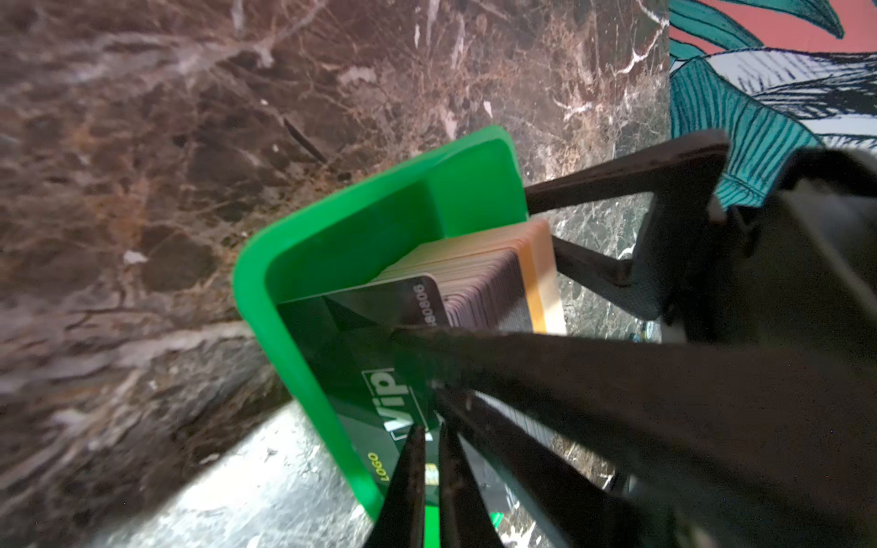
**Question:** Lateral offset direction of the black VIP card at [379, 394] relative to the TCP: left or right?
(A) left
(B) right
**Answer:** (A)

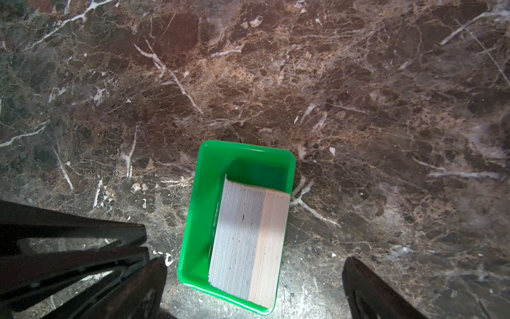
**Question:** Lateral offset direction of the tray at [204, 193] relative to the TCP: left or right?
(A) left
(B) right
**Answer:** (A)

